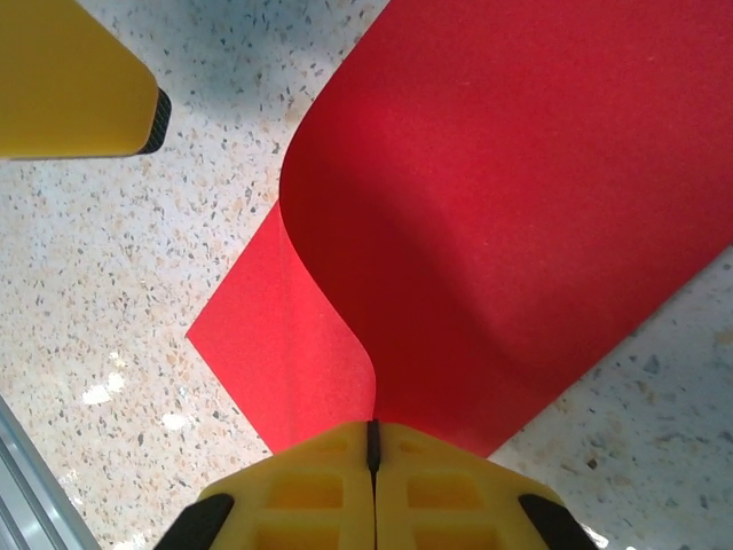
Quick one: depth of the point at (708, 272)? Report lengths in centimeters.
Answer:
Around 8.8 centimeters
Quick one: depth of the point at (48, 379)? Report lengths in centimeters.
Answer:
Around 22.1 centimeters
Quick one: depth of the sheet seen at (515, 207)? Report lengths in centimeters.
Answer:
Around 10.4 centimeters
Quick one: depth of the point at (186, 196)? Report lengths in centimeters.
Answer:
Around 16.6 centimeters
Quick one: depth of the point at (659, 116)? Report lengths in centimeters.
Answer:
Around 9.0 centimeters
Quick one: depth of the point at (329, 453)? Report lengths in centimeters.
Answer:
Around 7.5 centimeters
